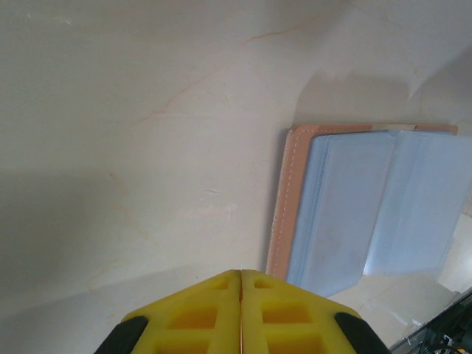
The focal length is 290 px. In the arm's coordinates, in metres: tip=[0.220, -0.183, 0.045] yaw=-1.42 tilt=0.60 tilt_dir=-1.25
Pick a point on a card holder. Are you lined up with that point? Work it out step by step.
Card holder: pixel (354, 207)
Going straight down, the gripper lands at: (199, 241)
Offset right in the image ≈ 0.084 m
Offset up in the image ≈ -0.005 m (measured parallel to the ground, though from here the point appears above the landing spot)
Image right, in the arm's axes = (cos(yaw), sin(yaw)) = (cos(-1.42), sin(-1.42)) = (0.150, -0.989)
Image up, in the arm's axes = (-sin(yaw), cos(yaw)) = (0.989, 0.150)
Move = offset right · image right + offset up · image up = 0.084 · (0.150, -0.989) + (-0.005) · (0.989, 0.150) = (0.008, -0.084) m
New position = tip + move = (0.220, -0.183) + (0.008, -0.084) = (0.228, -0.267) m
Distance to move = √(0.008² + (-0.084)²) = 0.084 m
Lined up (within 0.02 m)? 0.084 ≥ 0.02, so no
